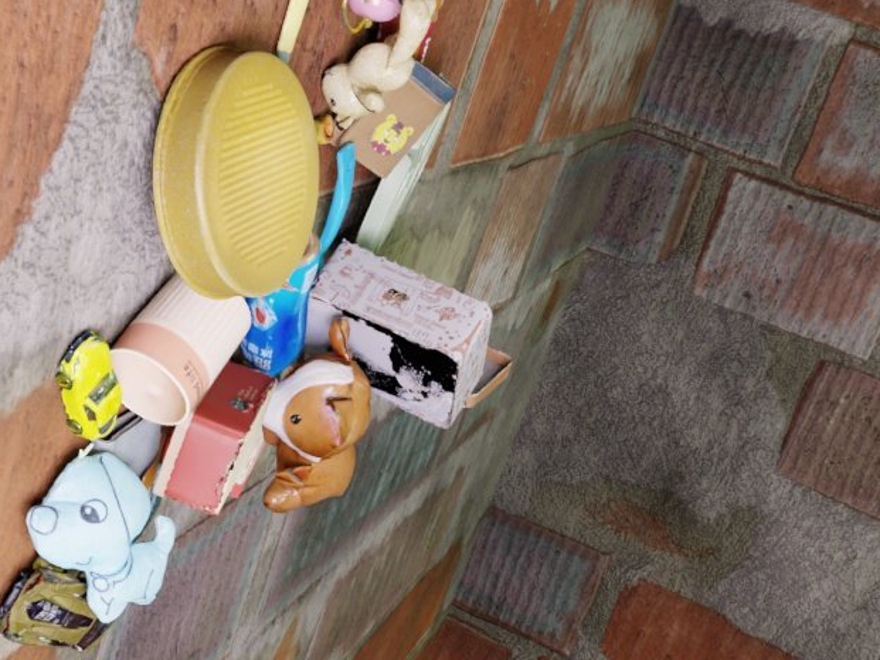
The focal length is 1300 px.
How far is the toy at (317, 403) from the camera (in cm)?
128.5
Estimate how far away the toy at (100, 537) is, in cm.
105.1
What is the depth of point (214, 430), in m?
1.11
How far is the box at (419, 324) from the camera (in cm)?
135.6
